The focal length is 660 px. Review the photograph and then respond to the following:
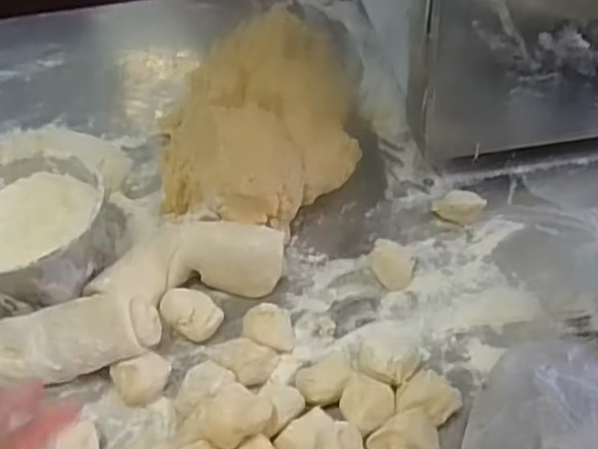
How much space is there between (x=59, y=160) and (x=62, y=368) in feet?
0.694

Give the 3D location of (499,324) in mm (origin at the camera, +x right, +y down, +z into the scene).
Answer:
(175, 88, 575)

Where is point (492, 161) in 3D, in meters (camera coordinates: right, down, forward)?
(0.216, -0.070, 0.733)

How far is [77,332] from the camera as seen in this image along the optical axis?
538mm

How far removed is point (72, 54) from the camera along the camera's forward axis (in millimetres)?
964

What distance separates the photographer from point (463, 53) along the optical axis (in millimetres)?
608

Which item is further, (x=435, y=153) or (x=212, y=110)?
(x=435, y=153)

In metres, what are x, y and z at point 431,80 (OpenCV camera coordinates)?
(0.127, -0.138, 0.629)

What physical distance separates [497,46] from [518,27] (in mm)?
24

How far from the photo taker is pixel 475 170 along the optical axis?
2.363 feet

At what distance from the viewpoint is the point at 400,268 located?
1.980 ft

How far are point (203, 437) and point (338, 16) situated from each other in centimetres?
70.6

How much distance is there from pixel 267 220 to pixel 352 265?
9.3 centimetres

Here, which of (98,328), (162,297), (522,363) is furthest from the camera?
(162,297)

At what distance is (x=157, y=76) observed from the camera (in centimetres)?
90.5

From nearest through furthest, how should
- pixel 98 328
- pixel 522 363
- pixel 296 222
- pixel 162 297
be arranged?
pixel 522 363 < pixel 98 328 < pixel 162 297 < pixel 296 222

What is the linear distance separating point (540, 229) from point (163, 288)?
0.368 metres

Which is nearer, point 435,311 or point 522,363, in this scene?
point 522,363

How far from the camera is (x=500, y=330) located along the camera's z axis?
570mm

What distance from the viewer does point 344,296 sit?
60.4 cm

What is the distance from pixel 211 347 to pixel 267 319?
0.062 metres

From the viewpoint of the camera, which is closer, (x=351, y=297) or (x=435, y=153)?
(x=351, y=297)

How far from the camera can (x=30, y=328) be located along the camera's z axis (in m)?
0.539
